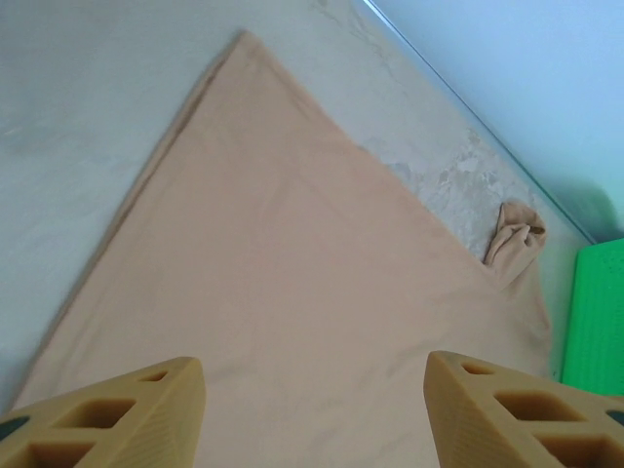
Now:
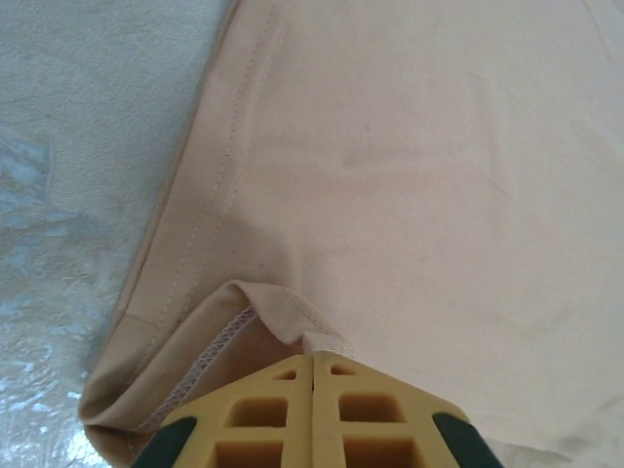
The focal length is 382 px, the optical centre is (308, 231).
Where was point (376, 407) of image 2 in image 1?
on the gripper
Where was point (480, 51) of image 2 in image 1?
[275, 221]
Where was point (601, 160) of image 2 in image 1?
[378, 274]
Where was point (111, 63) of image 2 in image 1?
[21, 265]
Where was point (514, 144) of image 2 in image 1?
[308, 274]
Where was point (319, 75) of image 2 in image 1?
[161, 252]
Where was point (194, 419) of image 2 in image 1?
on the gripper
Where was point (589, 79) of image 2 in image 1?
[359, 225]
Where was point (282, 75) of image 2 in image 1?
[135, 256]
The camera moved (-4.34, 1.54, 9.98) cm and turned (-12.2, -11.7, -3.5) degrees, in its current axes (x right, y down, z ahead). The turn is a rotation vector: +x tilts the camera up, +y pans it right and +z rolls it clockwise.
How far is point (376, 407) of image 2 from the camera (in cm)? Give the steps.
In image 1: it moves with the camera, so can't triangulate
Estimated depth ≈ 7.2 cm
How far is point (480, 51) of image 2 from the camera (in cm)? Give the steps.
In image 1: (275, 221)
Lens distortion: small
Without the rotation = (275, 221) rotated by (12.2, 11.7, 3.5) degrees = (357, 138)
Parallax in x = 357 − 480 = -123 px
Pixels from centre = 357 − 308 = 49 px
Depth = (focal length × move right − pixels from centre × move ahead) / parallax = (382 × (-4.34) − 49 × 9.98) / (-123) = (-1657.88 − 489.02) / (-123) = -2146.9 / (-123) = 17.5 cm
